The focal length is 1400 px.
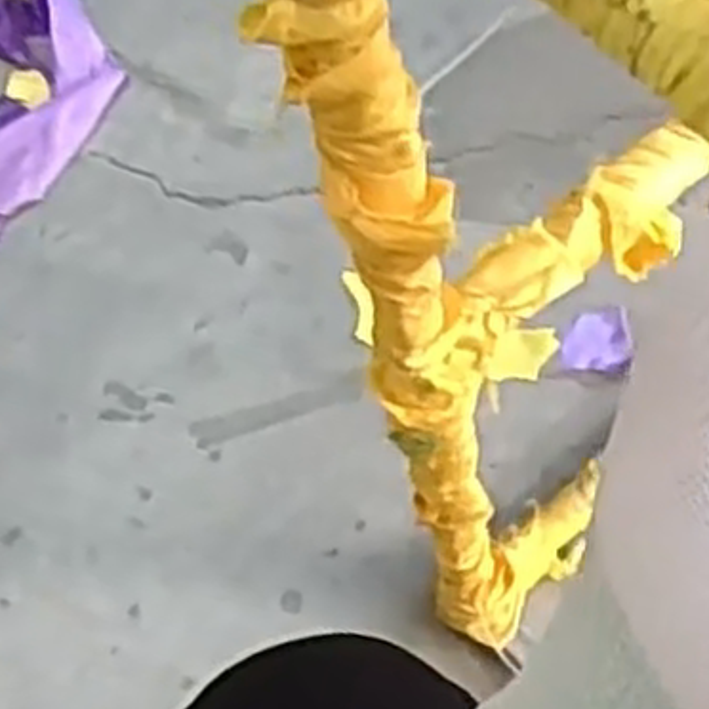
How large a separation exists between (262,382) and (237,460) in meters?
0.08

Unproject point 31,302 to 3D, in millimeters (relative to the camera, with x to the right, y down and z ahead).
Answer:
(-248, -39, 1120)

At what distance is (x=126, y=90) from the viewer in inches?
47.94

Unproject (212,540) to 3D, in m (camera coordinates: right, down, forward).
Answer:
(-0.103, 0.136, 1.026)

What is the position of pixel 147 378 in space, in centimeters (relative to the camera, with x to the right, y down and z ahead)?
(-15.5, 1.9, 108.1)

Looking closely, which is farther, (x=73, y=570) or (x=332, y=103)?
(x=73, y=570)

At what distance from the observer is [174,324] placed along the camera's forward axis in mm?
1100

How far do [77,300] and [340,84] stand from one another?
699mm

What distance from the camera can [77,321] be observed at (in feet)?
3.64

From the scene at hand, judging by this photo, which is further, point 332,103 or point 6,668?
point 6,668

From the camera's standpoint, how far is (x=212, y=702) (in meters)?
0.50

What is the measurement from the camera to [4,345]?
1099mm

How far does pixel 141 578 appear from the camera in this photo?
3.337 feet

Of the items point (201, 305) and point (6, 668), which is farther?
point (201, 305)

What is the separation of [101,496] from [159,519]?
0.143 ft

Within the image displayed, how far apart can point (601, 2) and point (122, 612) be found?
79.2cm

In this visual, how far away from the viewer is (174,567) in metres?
1.02

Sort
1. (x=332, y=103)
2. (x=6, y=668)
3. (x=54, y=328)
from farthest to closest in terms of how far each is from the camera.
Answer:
(x=54, y=328)
(x=6, y=668)
(x=332, y=103)

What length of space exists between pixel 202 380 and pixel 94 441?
0.316 ft

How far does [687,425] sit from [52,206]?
105.0 cm

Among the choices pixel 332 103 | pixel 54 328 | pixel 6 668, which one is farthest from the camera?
pixel 54 328

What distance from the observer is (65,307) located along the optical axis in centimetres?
111.4

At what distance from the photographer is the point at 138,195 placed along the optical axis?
114.9 cm
